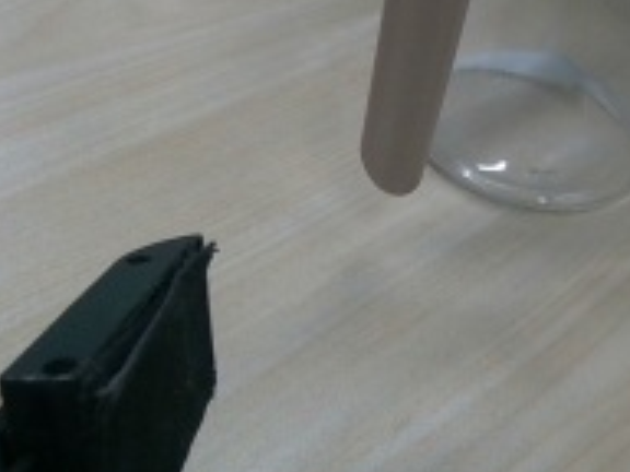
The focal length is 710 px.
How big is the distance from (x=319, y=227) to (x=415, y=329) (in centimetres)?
3.9

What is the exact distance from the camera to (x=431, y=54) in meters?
0.138

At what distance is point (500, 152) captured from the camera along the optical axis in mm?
184

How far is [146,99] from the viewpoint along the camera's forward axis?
0.218 meters

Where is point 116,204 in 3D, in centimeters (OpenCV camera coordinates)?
(-5.0, -0.8, 19.0)

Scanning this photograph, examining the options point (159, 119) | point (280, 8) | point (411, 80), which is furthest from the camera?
point (280, 8)

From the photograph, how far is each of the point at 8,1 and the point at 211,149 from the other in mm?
100

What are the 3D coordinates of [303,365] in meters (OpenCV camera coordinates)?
(-0.002, 0.029, 0.160)

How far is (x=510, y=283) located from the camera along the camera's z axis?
6.96 inches

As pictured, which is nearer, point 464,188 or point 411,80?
point 411,80

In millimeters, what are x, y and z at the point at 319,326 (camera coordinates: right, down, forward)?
(2, 21, 167)

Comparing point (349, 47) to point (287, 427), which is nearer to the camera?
point (287, 427)

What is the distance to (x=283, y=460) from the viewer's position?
0.145 meters

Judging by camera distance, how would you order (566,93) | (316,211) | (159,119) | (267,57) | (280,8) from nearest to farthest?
(566,93) < (316,211) < (159,119) < (267,57) < (280,8)

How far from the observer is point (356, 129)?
0.701 feet

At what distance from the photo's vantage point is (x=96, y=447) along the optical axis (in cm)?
6.7

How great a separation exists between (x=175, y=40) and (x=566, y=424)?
17.0 cm

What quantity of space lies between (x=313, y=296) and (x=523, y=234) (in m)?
0.060

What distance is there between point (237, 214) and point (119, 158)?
39mm

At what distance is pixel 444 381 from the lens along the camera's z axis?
15.8 cm

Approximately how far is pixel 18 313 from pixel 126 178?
4.7 cm

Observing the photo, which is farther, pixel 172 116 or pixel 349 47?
pixel 349 47

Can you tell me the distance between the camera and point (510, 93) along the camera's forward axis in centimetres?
17.1
